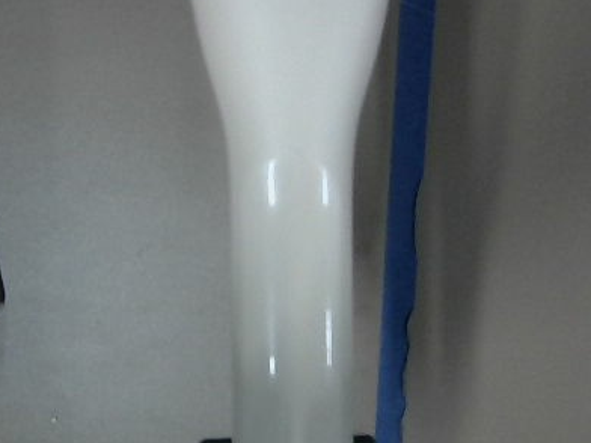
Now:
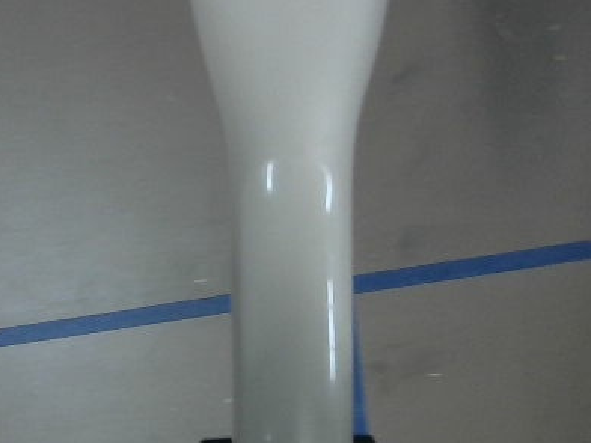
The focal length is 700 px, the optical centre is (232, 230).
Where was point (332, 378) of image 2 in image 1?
moved
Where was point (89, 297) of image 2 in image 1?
out of view
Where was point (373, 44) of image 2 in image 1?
moved
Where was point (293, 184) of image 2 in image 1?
moved
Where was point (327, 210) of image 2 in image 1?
moved
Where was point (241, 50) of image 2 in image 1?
moved
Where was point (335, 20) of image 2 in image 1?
moved
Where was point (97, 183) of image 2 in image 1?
out of view
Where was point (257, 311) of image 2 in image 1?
moved
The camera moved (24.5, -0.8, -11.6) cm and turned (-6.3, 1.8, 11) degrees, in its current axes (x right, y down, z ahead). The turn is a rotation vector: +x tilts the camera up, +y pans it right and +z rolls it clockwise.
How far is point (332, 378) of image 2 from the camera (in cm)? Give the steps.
Same point in image 1: it moved, so can't triangulate
Estimated depth ≈ 12.7 cm
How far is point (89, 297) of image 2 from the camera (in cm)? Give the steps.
Same point in image 1: out of view, so can't triangulate
Estimated depth ≈ 34.7 cm
